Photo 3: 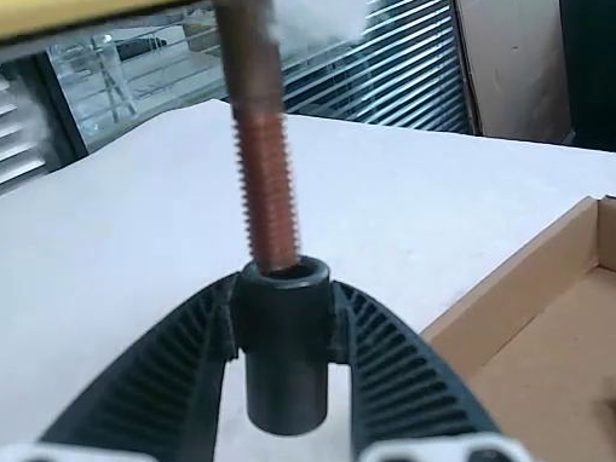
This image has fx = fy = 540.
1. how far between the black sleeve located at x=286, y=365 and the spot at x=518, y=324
About 191 millimeters
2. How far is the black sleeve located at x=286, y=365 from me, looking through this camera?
About 120 millimeters
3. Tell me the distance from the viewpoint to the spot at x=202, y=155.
About 571 millimeters
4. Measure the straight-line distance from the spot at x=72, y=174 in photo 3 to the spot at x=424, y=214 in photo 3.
About 391 millimeters
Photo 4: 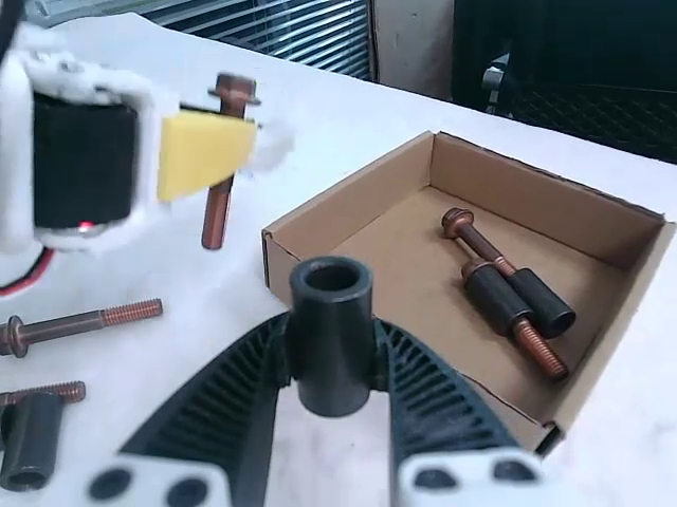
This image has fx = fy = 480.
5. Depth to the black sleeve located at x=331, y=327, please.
About 112 millimeters
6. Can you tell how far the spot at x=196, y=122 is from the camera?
About 144 millimeters
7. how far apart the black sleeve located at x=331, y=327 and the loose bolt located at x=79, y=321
About 176 millimeters
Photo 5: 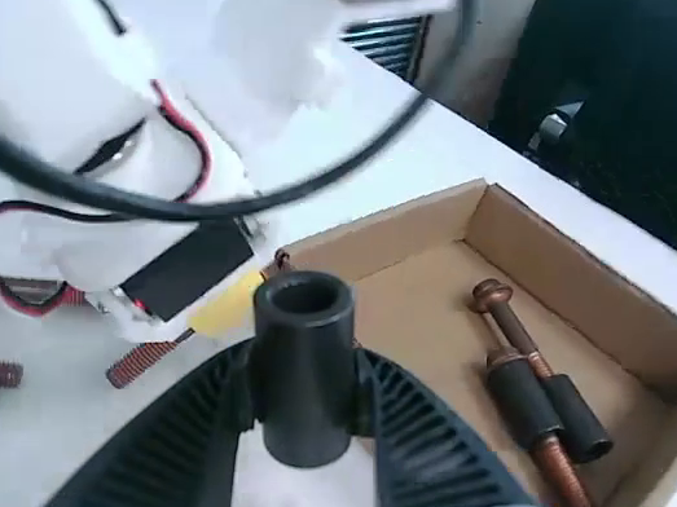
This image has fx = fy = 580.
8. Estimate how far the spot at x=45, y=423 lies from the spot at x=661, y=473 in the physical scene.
About 224 millimeters
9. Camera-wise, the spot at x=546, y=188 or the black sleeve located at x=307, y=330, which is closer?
The black sleeve located at x=307, y=330
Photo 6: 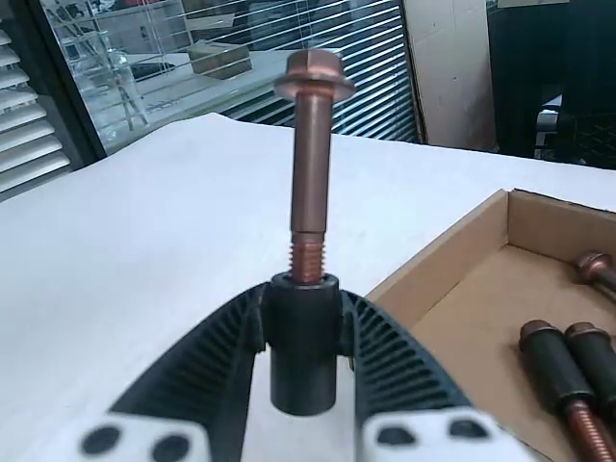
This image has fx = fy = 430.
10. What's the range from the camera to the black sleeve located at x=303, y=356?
About 124 millimeters
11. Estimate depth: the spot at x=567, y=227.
About 274 millimeters
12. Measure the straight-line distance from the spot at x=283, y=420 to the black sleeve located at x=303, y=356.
About 114 millimeters
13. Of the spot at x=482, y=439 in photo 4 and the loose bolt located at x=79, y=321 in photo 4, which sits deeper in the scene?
The loose bolt located at x=79, y=321 in photo 4
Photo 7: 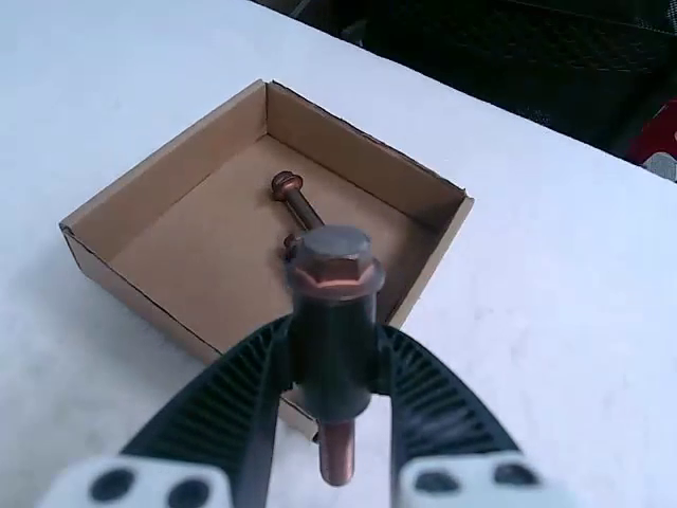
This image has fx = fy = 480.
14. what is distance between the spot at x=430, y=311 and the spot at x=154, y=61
About 281 millimeters
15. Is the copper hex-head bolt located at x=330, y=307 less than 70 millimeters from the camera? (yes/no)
No
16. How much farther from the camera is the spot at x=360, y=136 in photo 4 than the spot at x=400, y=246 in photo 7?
108 millimeters
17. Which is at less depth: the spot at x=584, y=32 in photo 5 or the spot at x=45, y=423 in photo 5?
The spot at x=45, y=423 in photo 5
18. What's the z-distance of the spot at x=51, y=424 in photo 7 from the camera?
About 213 millimeters
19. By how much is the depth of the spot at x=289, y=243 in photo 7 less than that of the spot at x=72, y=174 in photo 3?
306 millimeters
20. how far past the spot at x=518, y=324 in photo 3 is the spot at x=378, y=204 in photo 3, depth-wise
About 145 millimeters
